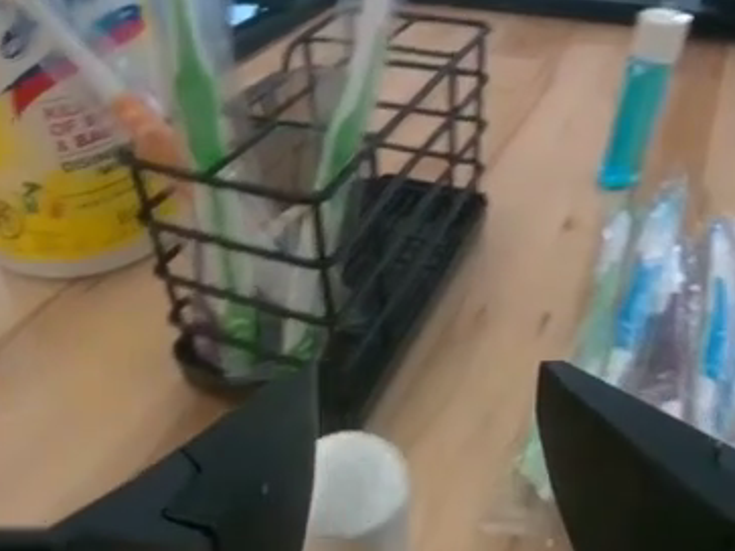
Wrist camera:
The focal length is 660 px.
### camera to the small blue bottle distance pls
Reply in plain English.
11.7 cm or so.

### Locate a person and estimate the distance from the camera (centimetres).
There isn't a person in this view.

